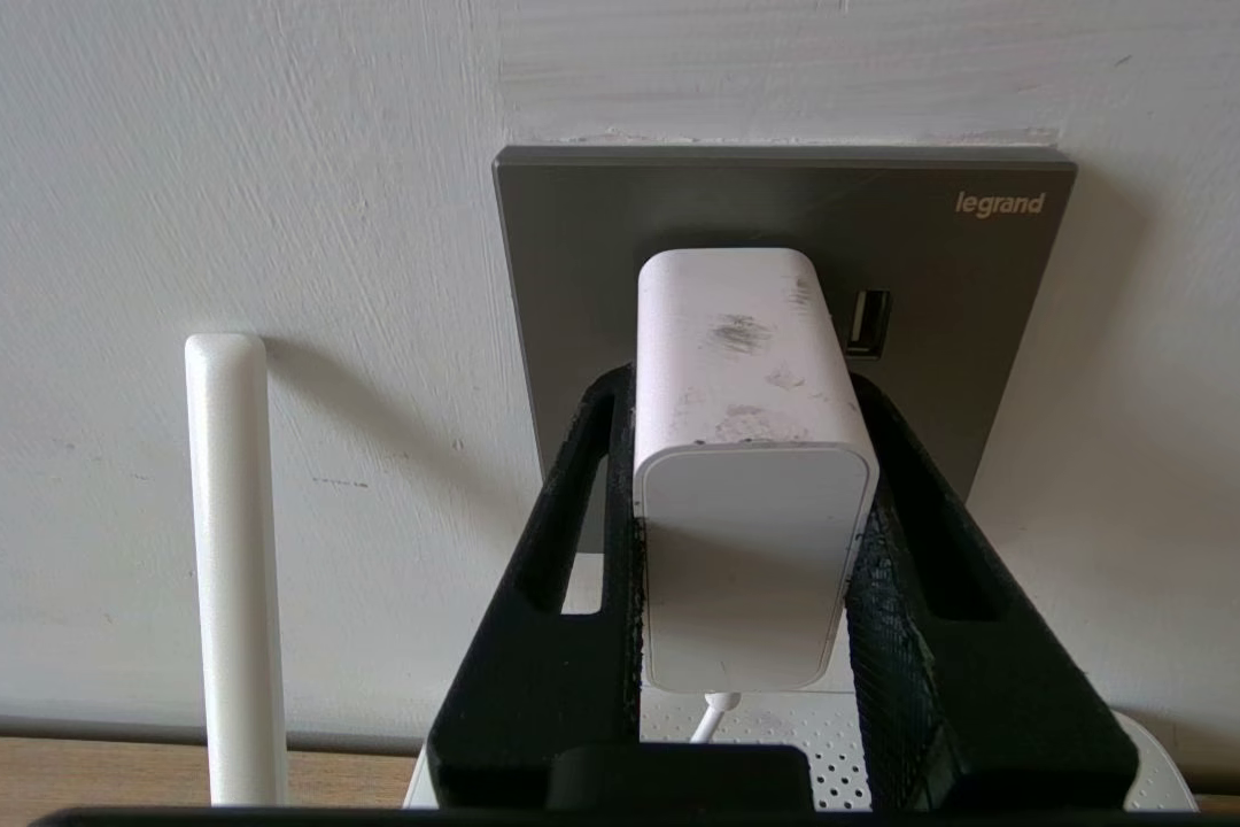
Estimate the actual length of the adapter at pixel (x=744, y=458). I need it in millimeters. close to 70 mm
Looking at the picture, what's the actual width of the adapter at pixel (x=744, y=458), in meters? Close to 0.030 m.
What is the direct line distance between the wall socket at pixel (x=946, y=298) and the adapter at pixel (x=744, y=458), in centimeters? roughly 5.7 cm
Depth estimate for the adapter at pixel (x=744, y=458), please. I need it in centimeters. Somewhere near 8.9 cm.
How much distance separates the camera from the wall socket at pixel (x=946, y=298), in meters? Around 0.124 m.
